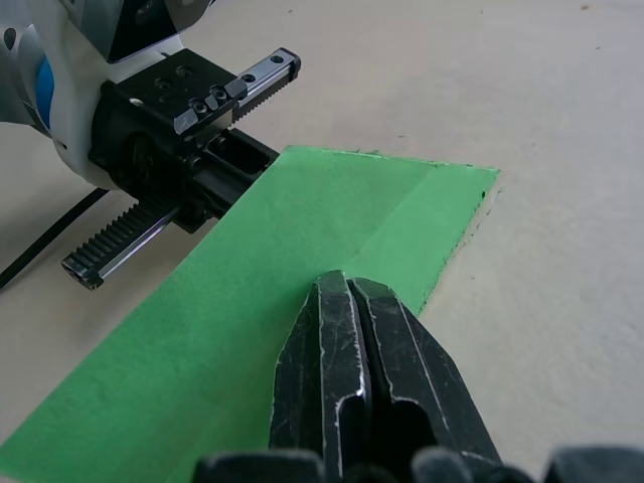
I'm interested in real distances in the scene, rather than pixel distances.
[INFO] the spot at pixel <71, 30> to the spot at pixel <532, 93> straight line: 180 mm.
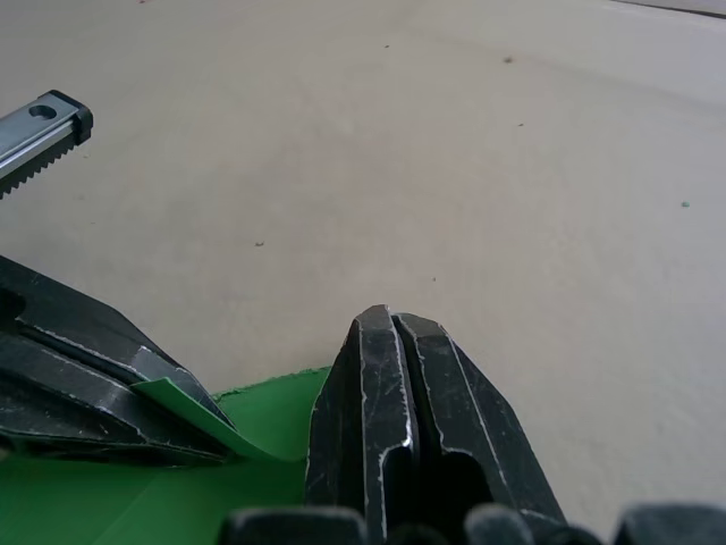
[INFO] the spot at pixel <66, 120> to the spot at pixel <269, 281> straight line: 79 mm.
